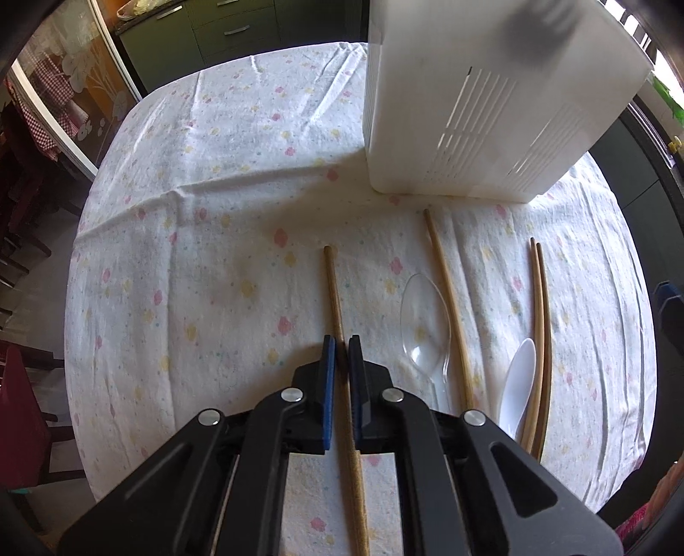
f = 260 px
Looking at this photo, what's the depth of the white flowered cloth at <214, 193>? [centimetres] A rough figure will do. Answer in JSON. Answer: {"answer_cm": 16}
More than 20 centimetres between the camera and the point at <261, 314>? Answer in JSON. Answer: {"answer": false}
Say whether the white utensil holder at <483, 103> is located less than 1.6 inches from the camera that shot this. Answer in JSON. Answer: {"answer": false}
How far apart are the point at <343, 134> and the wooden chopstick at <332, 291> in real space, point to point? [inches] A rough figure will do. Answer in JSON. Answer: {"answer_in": 5}
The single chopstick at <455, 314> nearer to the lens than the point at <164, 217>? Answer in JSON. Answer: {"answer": true}
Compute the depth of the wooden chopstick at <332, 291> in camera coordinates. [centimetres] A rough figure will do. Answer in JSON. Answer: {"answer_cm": 14}
